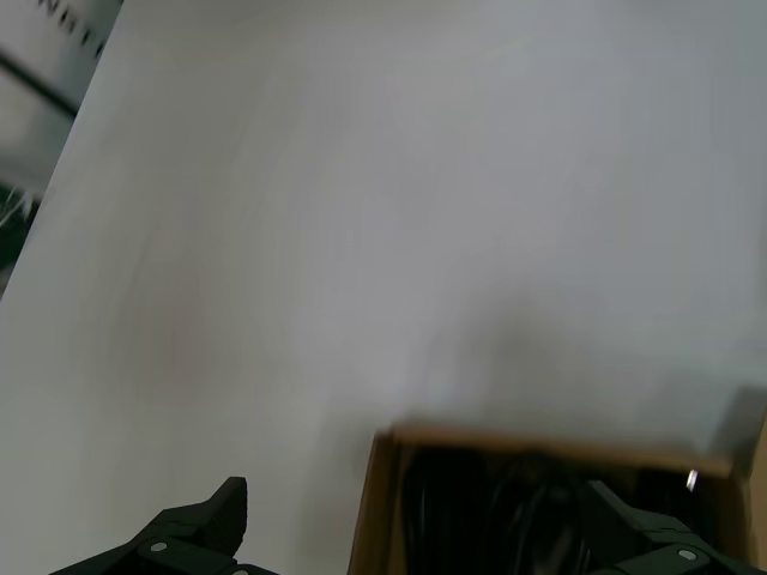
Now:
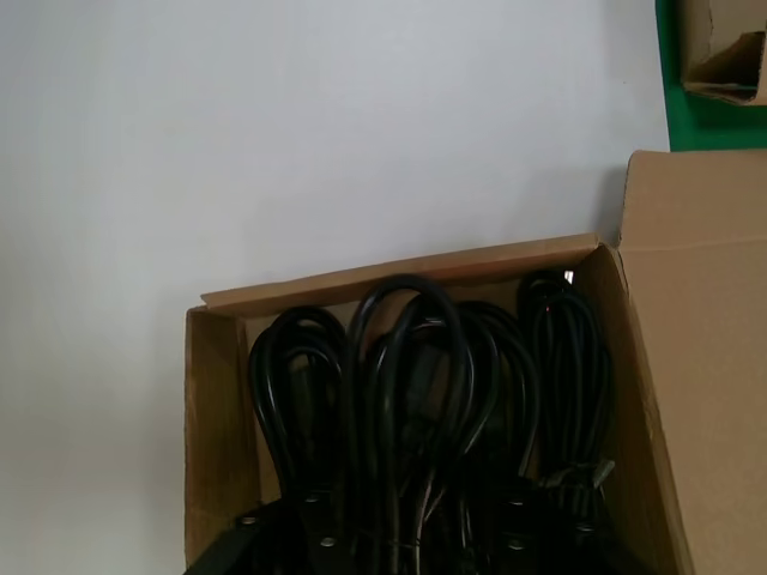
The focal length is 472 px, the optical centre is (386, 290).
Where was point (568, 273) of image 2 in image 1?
[692, 475]
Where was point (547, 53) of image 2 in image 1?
[705, 269]
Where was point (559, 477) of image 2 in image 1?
out of view
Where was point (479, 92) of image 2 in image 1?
[638, 291]
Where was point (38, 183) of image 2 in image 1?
[263, 282]
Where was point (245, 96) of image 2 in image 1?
[438, 250]
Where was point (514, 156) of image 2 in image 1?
[660, 354]
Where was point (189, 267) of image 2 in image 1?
[367, 381]
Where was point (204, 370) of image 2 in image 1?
[378, 485]
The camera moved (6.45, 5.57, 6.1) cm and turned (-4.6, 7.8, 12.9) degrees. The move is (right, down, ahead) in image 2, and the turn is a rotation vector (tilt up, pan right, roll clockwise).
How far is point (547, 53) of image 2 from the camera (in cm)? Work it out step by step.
Same point in image 1: (705, 269)
Lens distortion: small
Corrected for the turn = (705, 269) rotated by (4.6, -7.8, -12.9) degrees = (607, 175)
Disparity in y = 175 - 53 = 122 px
Pixels from centre = 175 - 290 = -115 px
Depth = (focal length × move down - pixels from centre × move ahead) / disparity = (472 × 5.57 - (-115) × 6.1) / 122 = (2629.04 - (-701.5)) / 122 = 3330.54 / 122 = 27.3 cm
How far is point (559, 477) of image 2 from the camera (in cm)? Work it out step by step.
Same point in image 1: out of view, so can't triangulate
Estimated depth ≈ 20.7 cm
